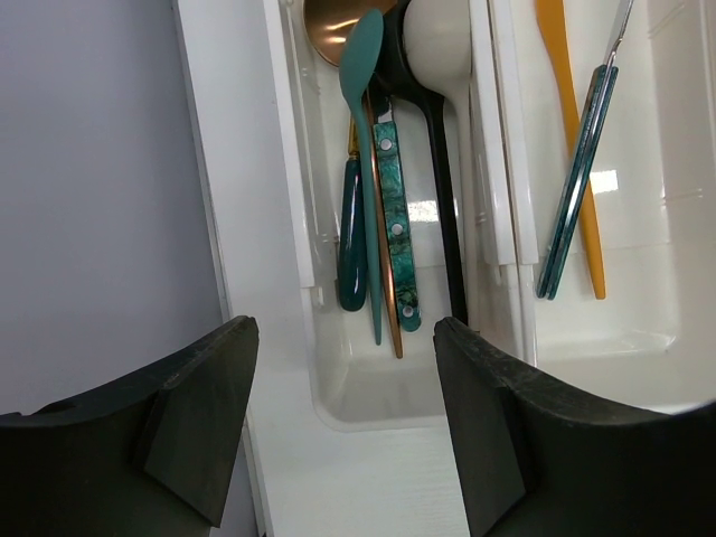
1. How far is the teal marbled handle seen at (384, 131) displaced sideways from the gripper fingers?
1.9 cm right
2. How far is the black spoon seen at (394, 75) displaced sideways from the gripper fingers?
2.2 cm right
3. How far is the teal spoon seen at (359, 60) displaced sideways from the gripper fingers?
0.6 cm right
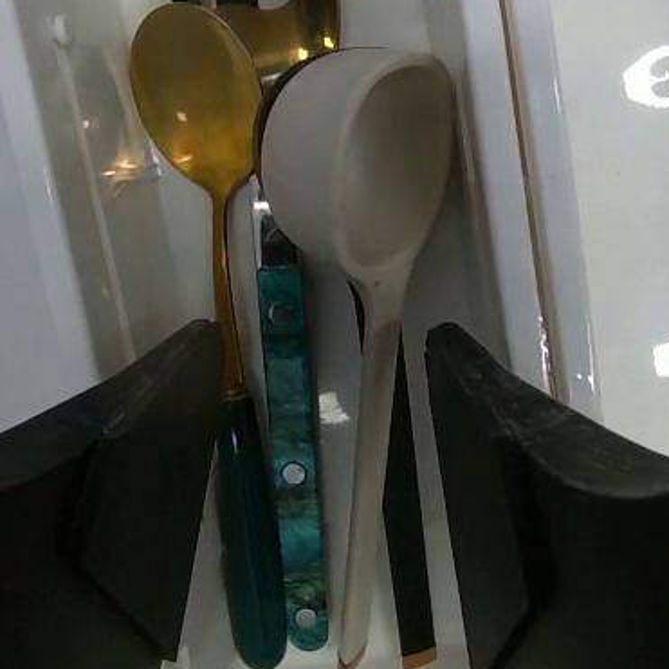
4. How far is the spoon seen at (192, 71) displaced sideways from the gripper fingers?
3.2 cm left
